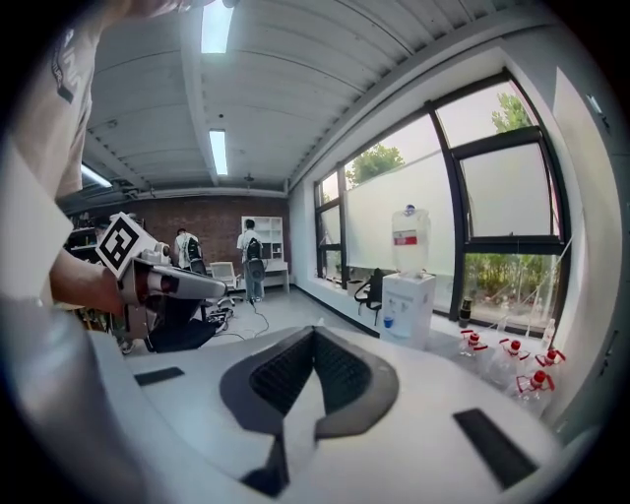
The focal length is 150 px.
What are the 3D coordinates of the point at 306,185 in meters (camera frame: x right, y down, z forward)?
(-0.256, -1.538, 3.197)

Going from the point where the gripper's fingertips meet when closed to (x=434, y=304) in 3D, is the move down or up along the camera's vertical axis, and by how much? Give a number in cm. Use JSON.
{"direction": "down", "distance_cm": 48.1}

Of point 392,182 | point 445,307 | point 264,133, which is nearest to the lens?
point 445,307

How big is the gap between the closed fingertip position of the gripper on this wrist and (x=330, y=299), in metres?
2.430

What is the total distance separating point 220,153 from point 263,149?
2.735ft

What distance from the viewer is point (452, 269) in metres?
1.110

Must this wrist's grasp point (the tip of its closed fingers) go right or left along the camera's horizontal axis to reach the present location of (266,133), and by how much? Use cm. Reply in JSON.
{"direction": "left", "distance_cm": 80.6}

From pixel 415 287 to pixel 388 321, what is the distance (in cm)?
37.3

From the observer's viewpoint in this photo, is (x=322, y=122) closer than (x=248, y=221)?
Yes

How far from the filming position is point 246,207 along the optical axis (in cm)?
357.5

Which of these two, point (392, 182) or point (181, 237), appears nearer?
point (392, 182)

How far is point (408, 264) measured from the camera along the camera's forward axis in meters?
0.929

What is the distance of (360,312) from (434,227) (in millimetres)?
1295

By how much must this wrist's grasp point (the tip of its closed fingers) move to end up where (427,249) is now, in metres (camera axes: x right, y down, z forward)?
(0.776, -0.078, 0.796)

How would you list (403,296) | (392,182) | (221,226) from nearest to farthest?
(403,296) → (392,182) → (221,226)

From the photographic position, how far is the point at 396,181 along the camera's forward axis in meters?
1.605

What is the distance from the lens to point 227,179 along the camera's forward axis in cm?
316.3

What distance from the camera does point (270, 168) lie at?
3040mm

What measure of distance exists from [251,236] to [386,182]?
243.8cm

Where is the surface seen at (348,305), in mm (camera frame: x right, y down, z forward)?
(433, 735, 1984)

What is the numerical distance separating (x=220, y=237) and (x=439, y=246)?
421.2cm

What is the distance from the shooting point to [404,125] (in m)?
1.324

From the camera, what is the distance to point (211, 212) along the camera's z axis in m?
3.180

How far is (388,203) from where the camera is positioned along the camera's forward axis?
1.749 meters

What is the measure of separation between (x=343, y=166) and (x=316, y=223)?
133.5 cm

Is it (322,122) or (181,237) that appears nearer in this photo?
(322,122)

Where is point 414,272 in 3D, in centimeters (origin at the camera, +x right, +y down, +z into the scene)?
(67.2, 13.3, 91.9)
